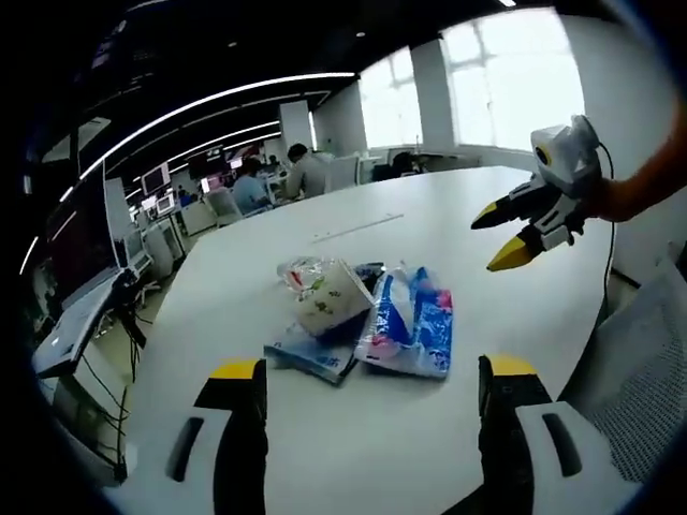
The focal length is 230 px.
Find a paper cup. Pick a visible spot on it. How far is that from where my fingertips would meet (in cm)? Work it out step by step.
Where the fingertips would meet: pixel (361, 352), depth ~ 12.4 cm
Paper cup: pixel (337, 297), depth ~ 23.7 cm
Forward = object depth - fingertip depth = 23.7 - 12.4 = 11.3 cm
Right of the fingertips ~ -2.7 cm
Down from the fingertips ~ -1.6 cm
Straight-line distance = sqrt(forward**2 + right**2 + down**2) = sqrt(11.3**2 + (-2.7)**2 + (-1.6)**2) = 11.7 cm
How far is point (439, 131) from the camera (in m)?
2.660
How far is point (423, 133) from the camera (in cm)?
294.3
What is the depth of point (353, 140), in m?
4.696
